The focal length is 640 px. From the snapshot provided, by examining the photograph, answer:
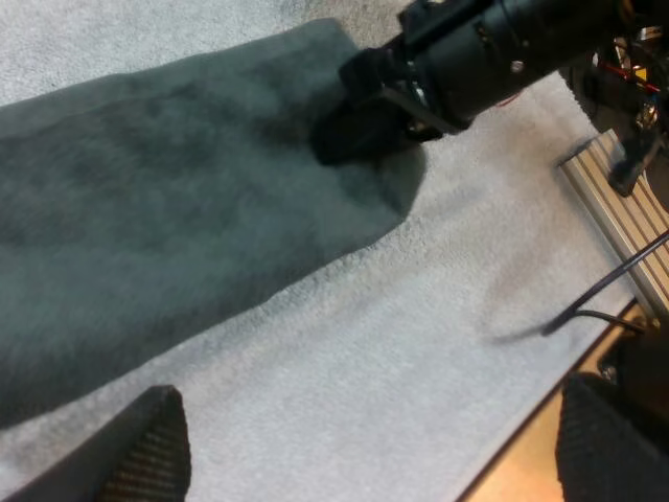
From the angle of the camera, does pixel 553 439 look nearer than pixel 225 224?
No

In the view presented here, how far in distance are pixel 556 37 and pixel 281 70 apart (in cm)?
17.5

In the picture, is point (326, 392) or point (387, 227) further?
point (387, 227)

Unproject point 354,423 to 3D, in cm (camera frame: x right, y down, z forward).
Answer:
(0.4, 8.7, 34.7)

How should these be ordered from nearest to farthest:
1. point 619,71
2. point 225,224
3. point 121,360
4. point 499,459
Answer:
point 121,360
point 225,224
point 499,459
point 619,71

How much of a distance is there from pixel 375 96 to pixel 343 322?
0.126m

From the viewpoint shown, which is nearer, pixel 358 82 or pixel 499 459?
pixel 358 82

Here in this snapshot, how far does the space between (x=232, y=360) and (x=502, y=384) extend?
0.183 meters

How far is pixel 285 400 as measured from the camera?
0.330 metres

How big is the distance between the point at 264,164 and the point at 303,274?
0.223 feet

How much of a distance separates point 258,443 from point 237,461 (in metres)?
0.014

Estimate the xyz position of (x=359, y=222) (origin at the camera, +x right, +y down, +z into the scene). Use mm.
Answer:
(7, -25, 390)

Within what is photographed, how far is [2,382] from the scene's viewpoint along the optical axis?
0.268 m

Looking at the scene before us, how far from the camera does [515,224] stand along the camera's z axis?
466mm

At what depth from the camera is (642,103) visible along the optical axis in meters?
1.037

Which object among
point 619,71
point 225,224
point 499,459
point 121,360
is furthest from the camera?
point 619,71

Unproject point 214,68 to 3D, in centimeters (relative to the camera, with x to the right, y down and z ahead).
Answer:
(-7.8, -11.4, 37.6)

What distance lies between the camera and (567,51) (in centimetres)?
29.5

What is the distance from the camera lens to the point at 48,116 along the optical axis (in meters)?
0.318

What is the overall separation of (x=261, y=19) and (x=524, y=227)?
0.233 m

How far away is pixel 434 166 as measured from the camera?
17.38 inches

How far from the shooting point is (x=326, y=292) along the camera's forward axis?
0.364 metres

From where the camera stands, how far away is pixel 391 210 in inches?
15.99
